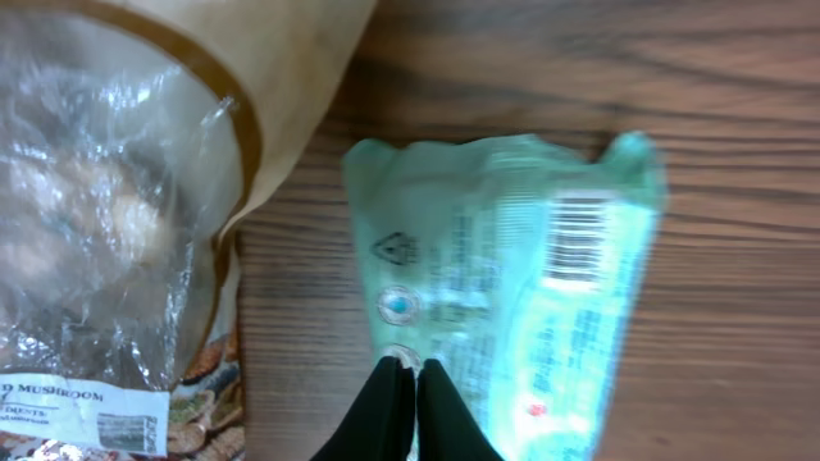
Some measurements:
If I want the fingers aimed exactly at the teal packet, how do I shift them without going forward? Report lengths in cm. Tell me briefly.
Go 2.3 centimeters right and 2.9 centimeters up.
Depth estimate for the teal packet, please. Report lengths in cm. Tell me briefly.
10.0 centimeters, roughly.
